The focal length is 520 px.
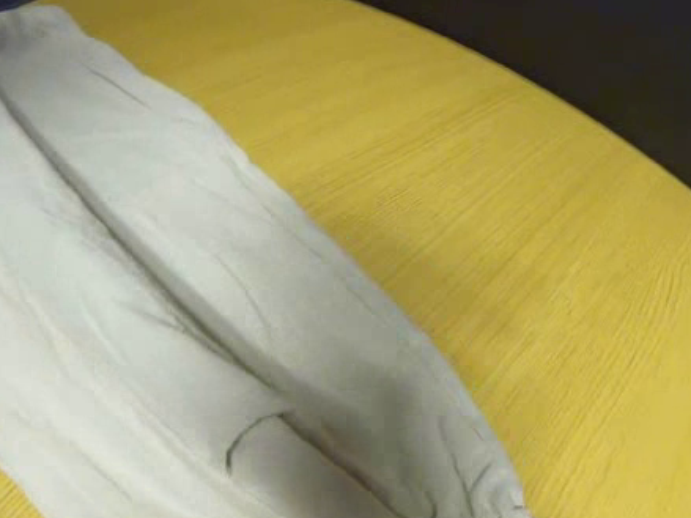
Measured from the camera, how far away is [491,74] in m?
0.45

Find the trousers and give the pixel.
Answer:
(148, 323)

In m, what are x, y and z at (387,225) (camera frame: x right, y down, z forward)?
(0.026, -0.024, 0.314)

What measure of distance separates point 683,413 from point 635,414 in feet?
0.14

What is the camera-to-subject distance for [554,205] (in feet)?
1.15

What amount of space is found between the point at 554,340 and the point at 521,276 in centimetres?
5.2

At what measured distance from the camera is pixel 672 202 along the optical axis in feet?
1.24

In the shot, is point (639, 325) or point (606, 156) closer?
point (639, 325)

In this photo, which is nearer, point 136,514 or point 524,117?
point 136,514

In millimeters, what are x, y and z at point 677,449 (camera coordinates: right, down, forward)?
(198, 123, 233)

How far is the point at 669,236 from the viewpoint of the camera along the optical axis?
350 mm

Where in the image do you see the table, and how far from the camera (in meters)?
[542, 225], 0.333 meters

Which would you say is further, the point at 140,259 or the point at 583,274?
the point at 583,274

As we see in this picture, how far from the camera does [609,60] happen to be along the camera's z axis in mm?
354

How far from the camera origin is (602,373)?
26.1 centimetres

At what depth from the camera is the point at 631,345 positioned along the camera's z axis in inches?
10.94

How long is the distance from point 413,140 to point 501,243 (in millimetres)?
119

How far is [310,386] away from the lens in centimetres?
21.4

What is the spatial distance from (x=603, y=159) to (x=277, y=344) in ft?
1.11
